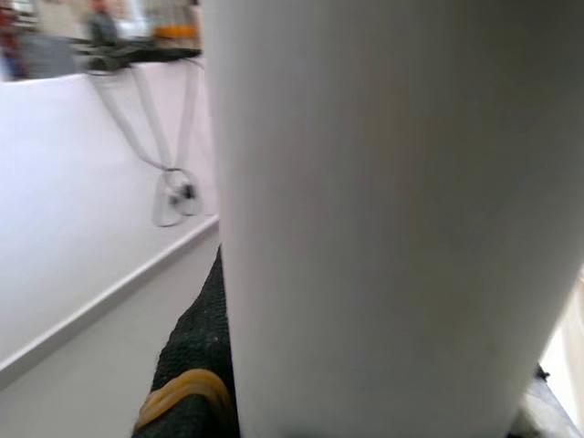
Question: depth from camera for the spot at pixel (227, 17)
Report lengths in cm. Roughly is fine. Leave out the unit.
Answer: 4

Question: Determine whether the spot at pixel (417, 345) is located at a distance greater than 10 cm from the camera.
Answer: no

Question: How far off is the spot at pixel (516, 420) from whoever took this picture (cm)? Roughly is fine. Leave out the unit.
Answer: 5

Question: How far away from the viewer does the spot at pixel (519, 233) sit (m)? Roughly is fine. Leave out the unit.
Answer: 0.04

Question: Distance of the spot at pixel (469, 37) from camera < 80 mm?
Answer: yes

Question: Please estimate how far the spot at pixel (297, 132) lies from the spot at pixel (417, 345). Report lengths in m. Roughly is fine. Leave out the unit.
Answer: 0.03

